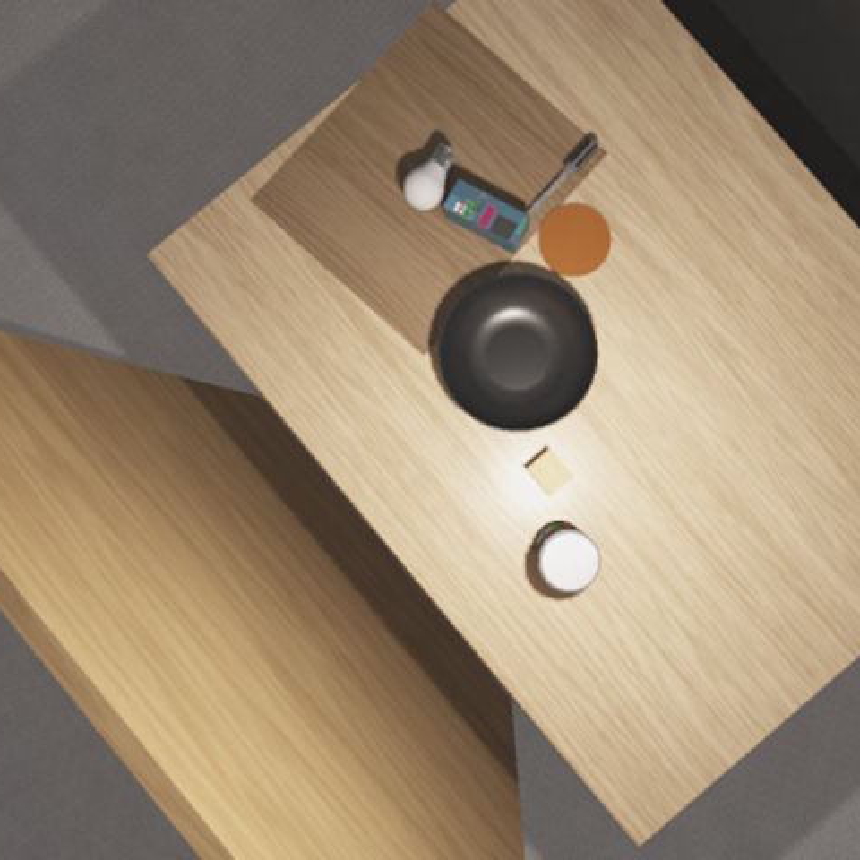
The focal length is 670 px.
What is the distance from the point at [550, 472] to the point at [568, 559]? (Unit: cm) about 11.7 cm
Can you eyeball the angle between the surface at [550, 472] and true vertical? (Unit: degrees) about 90°
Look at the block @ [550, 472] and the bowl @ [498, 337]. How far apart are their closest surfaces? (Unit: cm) about 2.4 cm
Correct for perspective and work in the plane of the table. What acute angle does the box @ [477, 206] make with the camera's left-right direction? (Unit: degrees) about 29°
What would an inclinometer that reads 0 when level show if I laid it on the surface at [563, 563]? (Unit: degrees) about 0°
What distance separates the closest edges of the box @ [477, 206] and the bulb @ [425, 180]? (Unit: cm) about 1.2 cm
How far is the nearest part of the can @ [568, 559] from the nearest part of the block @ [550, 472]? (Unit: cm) about 3.2 cm
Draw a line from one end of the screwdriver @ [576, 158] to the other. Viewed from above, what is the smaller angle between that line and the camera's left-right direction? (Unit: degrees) about 48°
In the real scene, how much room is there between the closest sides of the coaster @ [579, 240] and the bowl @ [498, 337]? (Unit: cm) about 4.0 cm
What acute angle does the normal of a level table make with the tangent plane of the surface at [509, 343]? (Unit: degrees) about 90°
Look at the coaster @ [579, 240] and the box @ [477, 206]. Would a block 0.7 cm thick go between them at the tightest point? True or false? true
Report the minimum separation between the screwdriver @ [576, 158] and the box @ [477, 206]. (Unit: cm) about 1.4 cm
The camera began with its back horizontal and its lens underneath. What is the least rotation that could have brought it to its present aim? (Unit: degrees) about 6°
